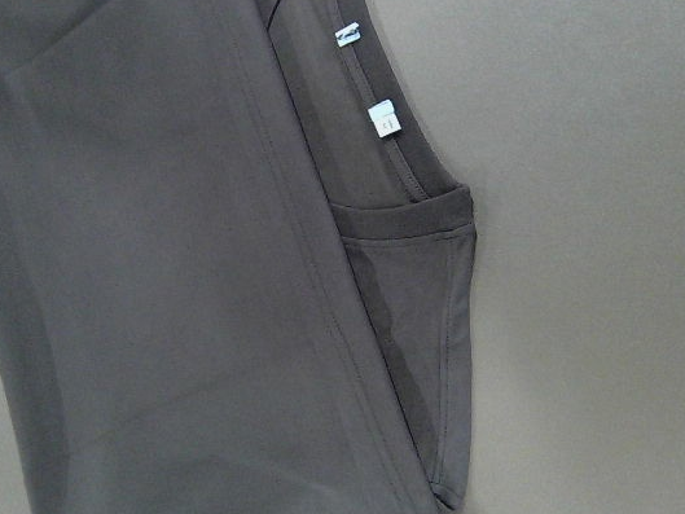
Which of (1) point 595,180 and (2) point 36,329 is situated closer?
(1) point 595,180

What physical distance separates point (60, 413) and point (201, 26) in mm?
284

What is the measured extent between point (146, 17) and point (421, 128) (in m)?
0.21

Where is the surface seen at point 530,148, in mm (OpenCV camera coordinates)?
(91, -53, 295)

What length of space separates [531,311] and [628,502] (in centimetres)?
9.4

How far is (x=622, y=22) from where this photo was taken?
0.915 ft

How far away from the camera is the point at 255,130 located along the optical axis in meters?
0.36

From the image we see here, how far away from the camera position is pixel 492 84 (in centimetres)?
30.3

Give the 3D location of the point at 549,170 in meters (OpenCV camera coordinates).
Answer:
(0.099, -0.042, 0.291)

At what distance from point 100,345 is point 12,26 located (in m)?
0.26

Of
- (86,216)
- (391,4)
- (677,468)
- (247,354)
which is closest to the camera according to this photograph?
(677,468)

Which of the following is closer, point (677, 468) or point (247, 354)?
point (677, 468)

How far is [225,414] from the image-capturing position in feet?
1.19

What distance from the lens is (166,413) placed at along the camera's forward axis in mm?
380

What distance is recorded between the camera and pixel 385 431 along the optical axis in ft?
1.04

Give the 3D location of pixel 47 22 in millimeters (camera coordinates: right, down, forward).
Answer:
(-219, -174, 436)

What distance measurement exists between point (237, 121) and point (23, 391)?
26.0cm

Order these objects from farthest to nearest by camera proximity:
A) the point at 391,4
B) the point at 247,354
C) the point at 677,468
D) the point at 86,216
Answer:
the point at 86,216 > the point at 247,354 > the point at 391,4 > the point at 677,468

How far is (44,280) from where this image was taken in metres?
0.43

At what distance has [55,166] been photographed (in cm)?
42.8

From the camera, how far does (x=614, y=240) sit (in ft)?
0.91

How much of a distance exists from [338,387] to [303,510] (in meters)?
0.07

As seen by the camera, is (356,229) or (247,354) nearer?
(356,229)
